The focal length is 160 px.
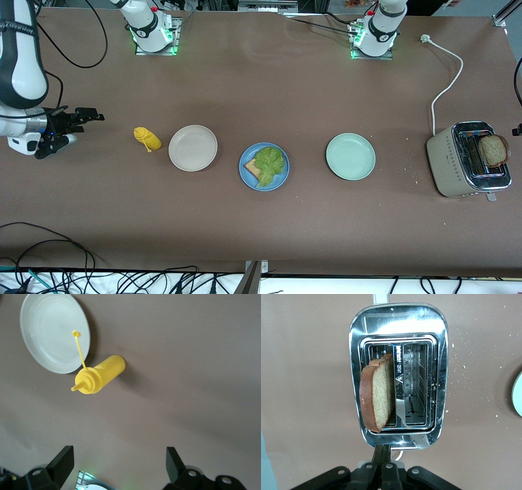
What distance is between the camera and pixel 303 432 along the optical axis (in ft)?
1.634

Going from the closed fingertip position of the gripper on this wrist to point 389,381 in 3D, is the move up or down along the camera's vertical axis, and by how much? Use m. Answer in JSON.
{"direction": "up", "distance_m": 0.081}

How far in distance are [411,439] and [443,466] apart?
0.326 m

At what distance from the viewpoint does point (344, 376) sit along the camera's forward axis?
1.427 feet

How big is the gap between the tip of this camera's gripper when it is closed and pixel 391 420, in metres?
0.114

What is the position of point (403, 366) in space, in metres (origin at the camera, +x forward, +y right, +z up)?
(0.243, 0.016, 0.042)

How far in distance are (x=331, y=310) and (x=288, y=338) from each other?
135 mm

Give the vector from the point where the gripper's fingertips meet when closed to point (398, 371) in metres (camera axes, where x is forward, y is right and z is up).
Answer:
(0.082, 0.019, 0.096)

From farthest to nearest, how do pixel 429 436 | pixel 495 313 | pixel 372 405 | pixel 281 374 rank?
pixel 281 374
pixel 495 313
pixel 429 436
pixel 372 405

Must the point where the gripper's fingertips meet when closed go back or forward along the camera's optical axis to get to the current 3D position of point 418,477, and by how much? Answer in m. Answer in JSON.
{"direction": "back", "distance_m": 0.063}

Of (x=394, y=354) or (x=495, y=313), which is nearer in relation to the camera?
(x=394, y=354)

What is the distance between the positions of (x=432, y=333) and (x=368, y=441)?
0.689ft

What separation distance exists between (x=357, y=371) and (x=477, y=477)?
56.5cm

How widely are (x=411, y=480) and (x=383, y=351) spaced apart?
0.190 meters

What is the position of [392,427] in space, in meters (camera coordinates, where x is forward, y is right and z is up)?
(0.277, -0.001, -0.059)

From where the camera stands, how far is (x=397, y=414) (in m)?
0.271

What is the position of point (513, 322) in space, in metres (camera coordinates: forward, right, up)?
(0.384, 0.295, 0.173)

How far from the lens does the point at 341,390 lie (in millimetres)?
449

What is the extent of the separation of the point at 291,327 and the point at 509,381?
0.595 meters

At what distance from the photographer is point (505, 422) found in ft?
1.549

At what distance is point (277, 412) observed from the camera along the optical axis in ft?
1.559

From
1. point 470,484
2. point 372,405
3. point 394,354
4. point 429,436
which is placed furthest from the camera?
point 470,484

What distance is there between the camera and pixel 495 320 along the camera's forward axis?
38.2 centimetres

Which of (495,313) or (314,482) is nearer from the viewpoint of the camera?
(314,482)

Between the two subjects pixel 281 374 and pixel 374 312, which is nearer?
pixel 374 312

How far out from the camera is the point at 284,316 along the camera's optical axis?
0.388 meters

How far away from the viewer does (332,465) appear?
0.538 meters
